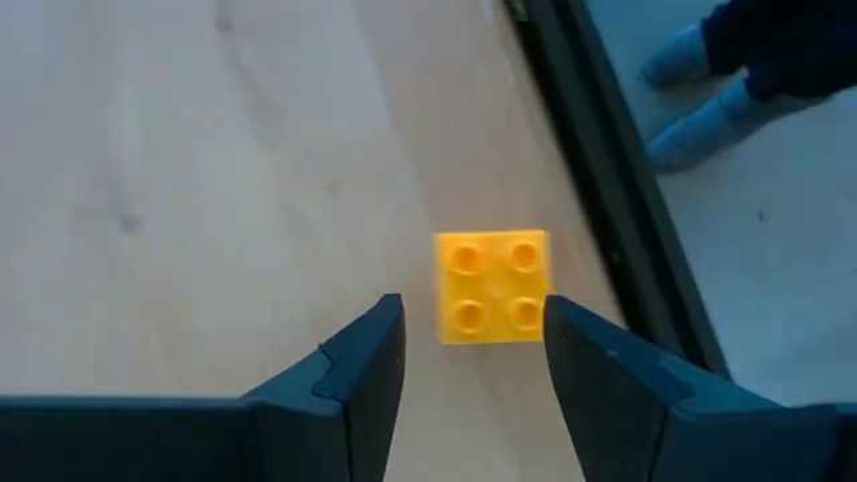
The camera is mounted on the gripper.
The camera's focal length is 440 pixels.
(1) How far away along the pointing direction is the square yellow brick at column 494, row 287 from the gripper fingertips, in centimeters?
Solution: 2.2
